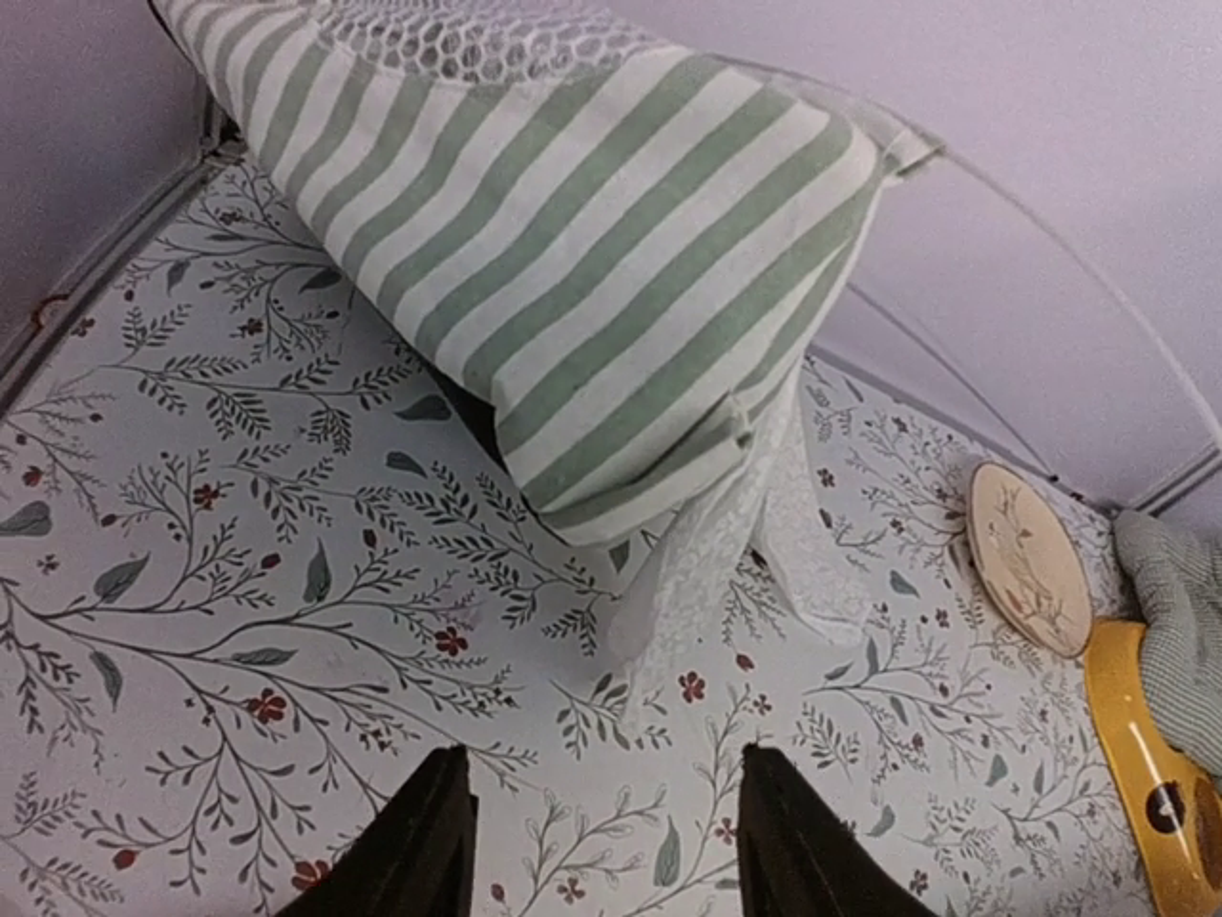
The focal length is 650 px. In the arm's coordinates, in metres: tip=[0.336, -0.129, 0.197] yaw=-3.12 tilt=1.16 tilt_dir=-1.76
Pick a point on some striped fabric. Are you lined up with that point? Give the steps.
Striped fabric: pixel (613, 249)
Going straight down, the gripper lands at: (410, 832)
Gap right in the picture ≈ -0.002 m
Gap up in the picture ≈ 0.122 m
Picture right, in the arm's axes = (cos(yaw), sin(yaw)) = (cos(-3.12), sin(-3.12)) = (-1.000, -0.022)
Picture up, in the arm's axes = (-sin(yaw), cos(yaw)) = (0.022, -1.000)
Move = gap right × picture right + gap up × picture up = -0.002 × (-1.000, -0.022) + 0.122 × (0.022, -1.000) = (0.005, -0.122) m
Goal = tip + move = (0.336, -0.129) + (0.005, -0.122) = (0.341, -0.251) m
Length of the move = √(0.005² + (-0.122)²) = 0.122 m
Lined up (within 0.02 m)? 0.122 ≥ 0.02, so no
